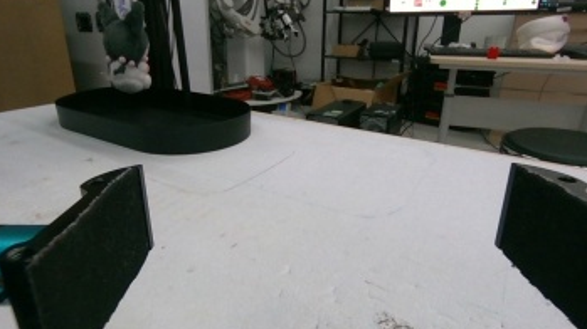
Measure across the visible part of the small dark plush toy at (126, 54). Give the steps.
Real size ≈ 10.0 cm
Edges: (122, 19), (132, 91)
Apparent size = √((132 - 122)² + (91 - 19)²) = 73 px
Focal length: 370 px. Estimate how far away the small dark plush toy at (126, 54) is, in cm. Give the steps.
Distance from the camera = focal length × real size / apparent size = 370 × 10.0 / 73 = 50.7 cm
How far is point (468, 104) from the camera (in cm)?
170.4
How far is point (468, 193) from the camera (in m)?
0.300
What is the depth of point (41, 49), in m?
1.813
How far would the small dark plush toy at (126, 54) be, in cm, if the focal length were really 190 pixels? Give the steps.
Distance from the camera = focal length × real size / apparent size = 190 × 10.0 / 73 = 26.0 cm
